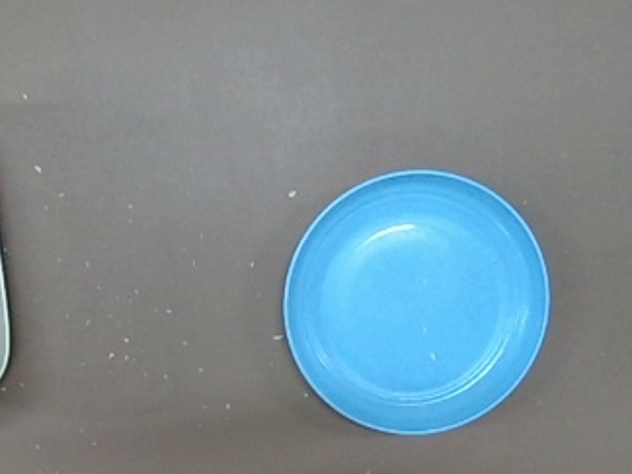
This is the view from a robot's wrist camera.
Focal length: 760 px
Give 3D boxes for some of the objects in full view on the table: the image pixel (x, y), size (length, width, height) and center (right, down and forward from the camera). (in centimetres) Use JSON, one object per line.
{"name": "blue plate", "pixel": [416, 303], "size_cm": [19.4, 19.4, 1.9], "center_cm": [7.5, 5.2, 59.0]}

